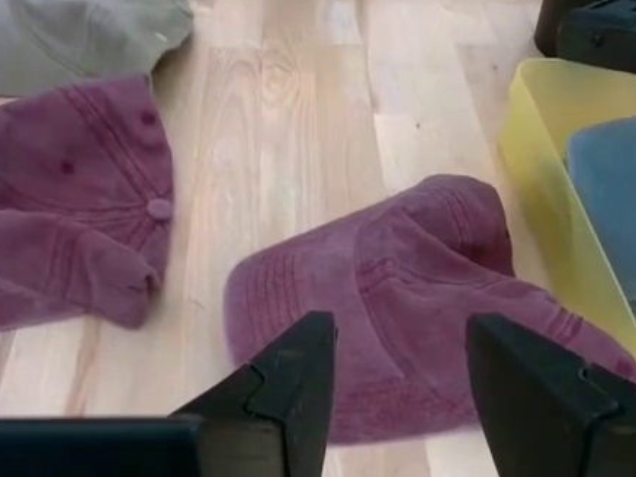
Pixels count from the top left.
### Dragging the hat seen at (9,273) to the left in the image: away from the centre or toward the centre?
away from the centre

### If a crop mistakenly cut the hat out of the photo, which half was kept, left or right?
right

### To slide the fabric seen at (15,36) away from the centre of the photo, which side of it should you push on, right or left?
right

